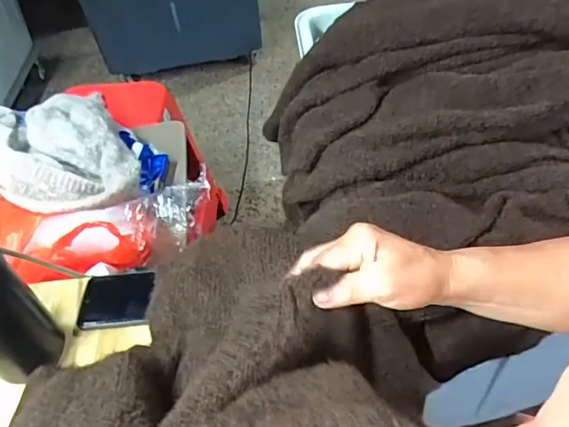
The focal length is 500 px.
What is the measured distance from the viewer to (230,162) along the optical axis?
69.55 inches

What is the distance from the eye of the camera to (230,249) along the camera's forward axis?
633 mm

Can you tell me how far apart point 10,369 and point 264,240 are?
0.317 meters

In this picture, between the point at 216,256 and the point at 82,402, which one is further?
the point at 216,256

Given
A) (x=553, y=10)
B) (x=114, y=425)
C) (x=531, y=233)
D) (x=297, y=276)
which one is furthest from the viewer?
(x=553, y=10)

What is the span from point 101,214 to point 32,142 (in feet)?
0.863

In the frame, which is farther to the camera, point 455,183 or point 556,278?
point 455,183

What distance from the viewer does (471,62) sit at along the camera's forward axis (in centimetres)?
67.3

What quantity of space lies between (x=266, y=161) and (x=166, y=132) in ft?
1.952

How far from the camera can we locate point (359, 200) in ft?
2.142

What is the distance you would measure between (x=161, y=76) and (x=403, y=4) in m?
1.468

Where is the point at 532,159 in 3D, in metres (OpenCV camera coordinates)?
(0.324, -0.071, 0.641)

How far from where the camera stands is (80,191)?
2.916 ft

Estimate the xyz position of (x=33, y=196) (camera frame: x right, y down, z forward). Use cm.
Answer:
(-43.0, -3.2, 86.9)

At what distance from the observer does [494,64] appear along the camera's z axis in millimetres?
663

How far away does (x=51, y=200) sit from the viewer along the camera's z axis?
2.888ft

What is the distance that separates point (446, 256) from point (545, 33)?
0.493 m

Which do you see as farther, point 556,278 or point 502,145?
point 502,145

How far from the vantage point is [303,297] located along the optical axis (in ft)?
1.143

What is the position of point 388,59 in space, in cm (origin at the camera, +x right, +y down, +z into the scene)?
(15.3, -22.7, 71.7)

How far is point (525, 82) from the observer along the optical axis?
63.8cm

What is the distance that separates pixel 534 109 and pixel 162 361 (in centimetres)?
54.4

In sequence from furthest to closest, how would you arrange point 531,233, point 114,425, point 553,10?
point 553,10 > point 531,233 > point 114,425
